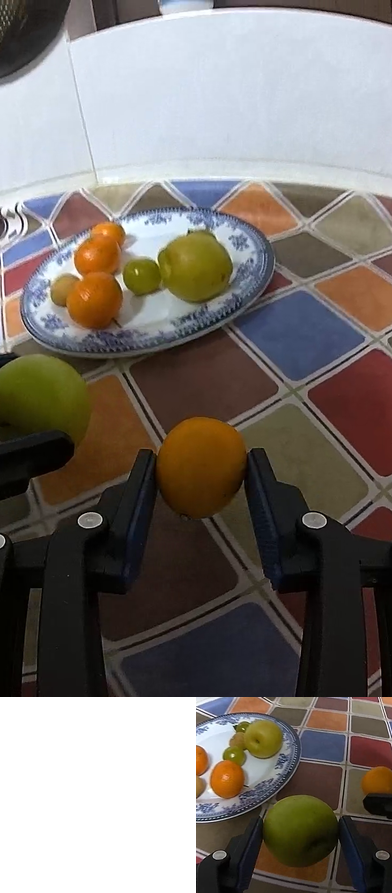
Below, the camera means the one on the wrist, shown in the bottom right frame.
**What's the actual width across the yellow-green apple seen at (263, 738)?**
Close to 5.2cm.

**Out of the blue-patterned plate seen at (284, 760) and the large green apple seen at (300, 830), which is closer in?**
Looks like the large green apple.

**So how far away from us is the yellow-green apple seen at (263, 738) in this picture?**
22.1cm from the camera.

